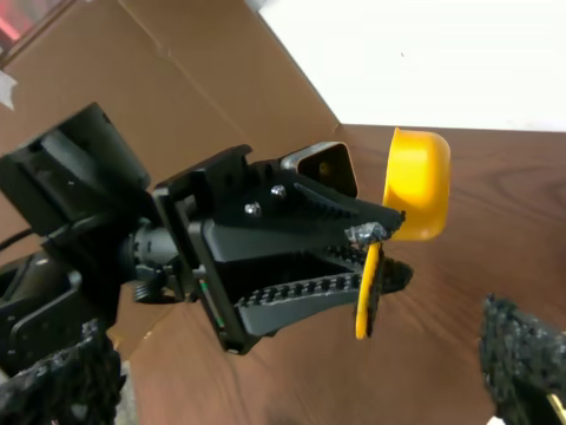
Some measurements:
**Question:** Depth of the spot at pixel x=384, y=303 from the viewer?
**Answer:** 53.9 cm

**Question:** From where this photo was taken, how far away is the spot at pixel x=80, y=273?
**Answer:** 22.9 cm

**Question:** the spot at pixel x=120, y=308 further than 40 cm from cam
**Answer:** Yes

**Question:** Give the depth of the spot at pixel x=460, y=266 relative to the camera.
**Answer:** 50.0 cm

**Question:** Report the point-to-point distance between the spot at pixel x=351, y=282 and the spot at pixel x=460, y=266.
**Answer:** 39.7 cm

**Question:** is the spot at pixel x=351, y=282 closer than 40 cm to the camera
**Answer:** Yes

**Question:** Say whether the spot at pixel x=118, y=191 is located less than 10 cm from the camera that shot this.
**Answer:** No

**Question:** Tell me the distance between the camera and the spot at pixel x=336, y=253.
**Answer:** 18.9 cm

